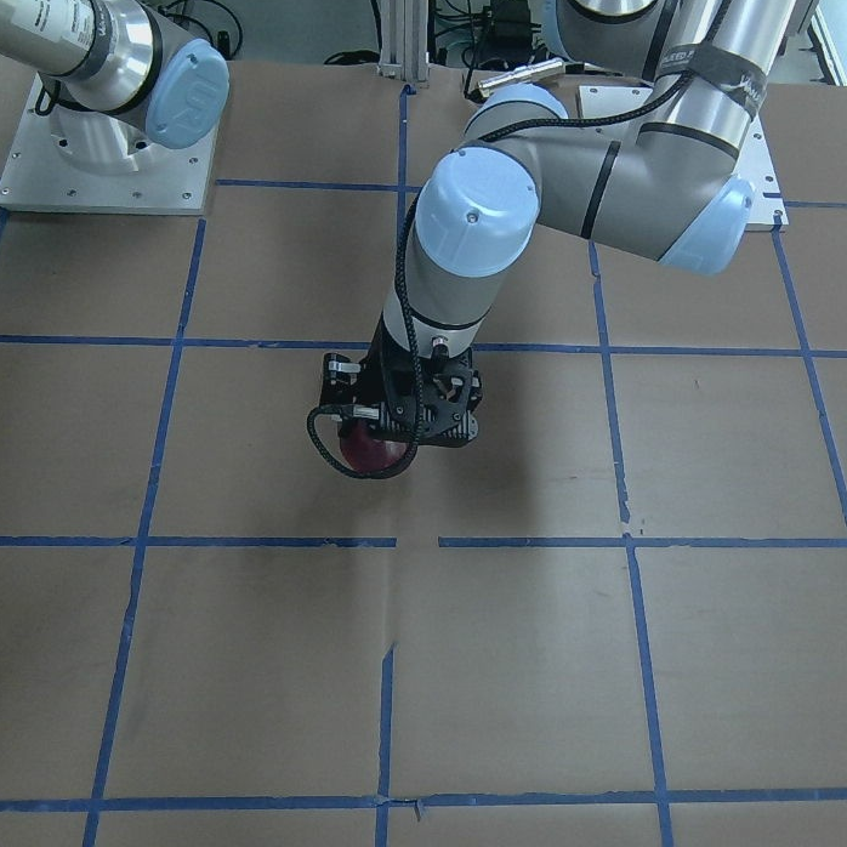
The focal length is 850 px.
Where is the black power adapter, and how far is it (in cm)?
(502, 28), 223.1 cm
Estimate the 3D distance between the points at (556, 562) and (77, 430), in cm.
52.5
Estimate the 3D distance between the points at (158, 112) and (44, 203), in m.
0.28
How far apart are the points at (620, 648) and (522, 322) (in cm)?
39.2
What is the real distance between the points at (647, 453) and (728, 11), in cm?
46.3
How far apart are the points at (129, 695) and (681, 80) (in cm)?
69.3
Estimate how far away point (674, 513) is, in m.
0.88
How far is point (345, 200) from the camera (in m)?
1.08
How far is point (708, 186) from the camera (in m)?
0.60
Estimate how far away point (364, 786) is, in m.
0.74
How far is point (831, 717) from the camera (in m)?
0.79
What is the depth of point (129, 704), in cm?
76.6
